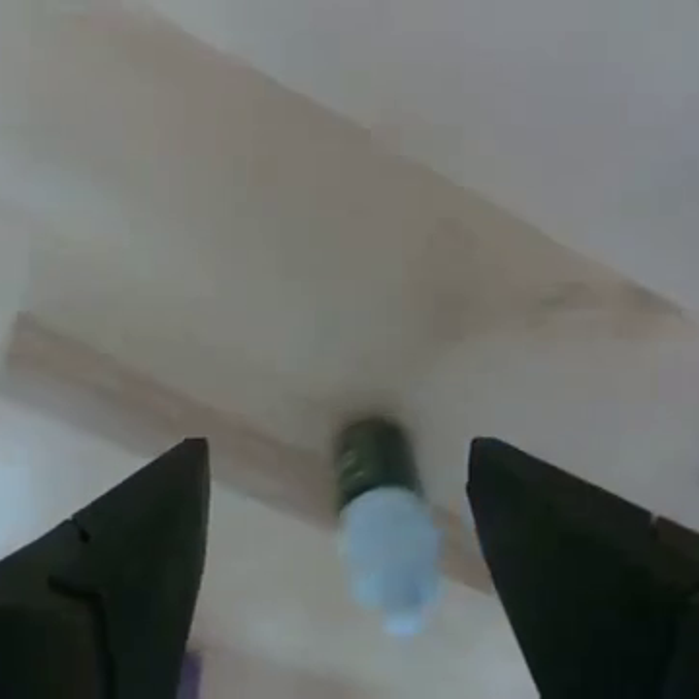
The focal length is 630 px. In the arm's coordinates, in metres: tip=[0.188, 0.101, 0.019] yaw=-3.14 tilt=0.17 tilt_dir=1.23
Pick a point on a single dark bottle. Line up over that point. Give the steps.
Single dark bottle: pixel (379, 509)
Going straight down, the gripper lands at: (337, 367)
Offset right in the picture ≈ 0.008 m
Offset up in the picture ≈ -0.013 m
Picture right, in the arm's axes = (cos(yaw), sin(yaw)) = (cos(-3.14), sin(-3.14)) = (-1.000, -0.002)
Picture up, in the arm's axes = (-sin(yaw), cos(yaw)) = (0.002, -1.000)
Move = offset right × picture right + offset up × picture up = 0.008 × (-1.000, -0.002) + (-0.013) × (0.002, -1.000) = (-0.008, 0.013) m
New position = tip + move = (0.188, 0.101) + (-0.008, 0.013) = (0.180, 0.114) m
Distance to move = √((-0.008)² + 0.013²) = 0.015 m
Already lined up (within 0.02 m)? 0.015 < 0.02, so yes
